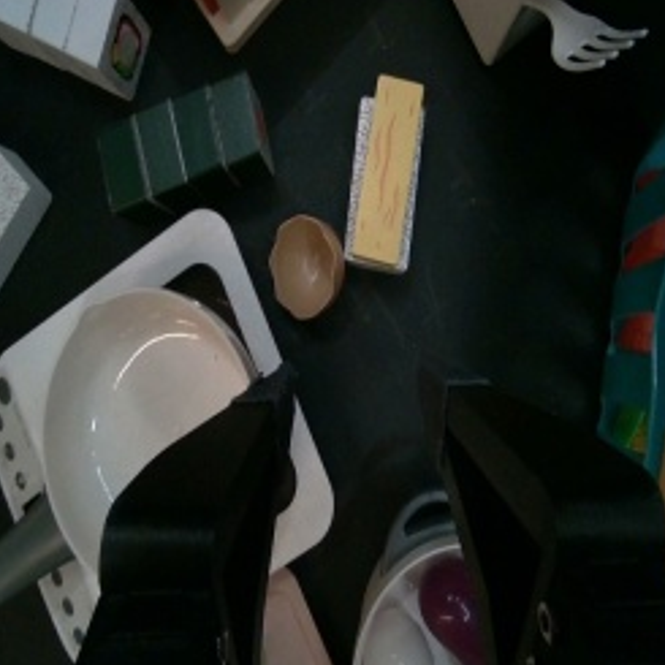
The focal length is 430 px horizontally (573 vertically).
Operator: Could you estimate how far the small brown bowl at 308,261 is from the camera? Use a full sentence.
Robot: The range from the camera to the small brown bowl at 308,261 is 0.245 m.
Operator: is the yellow bar at 386,172 closer than 0.3 m to the camera
True or false?
Robot: True.
Operator: How far apart are the yellow bar at 386,172 and the dark green block at 183,139 in real space, point to point? Use a full sentence.
Robot: The yellow bar at 386,172 and the dark green block at 183,139 sit about 0.112 m from each other.
Operator: the spot at 223,294 further than 0.3 m from cam
True or false?
Robot: False.
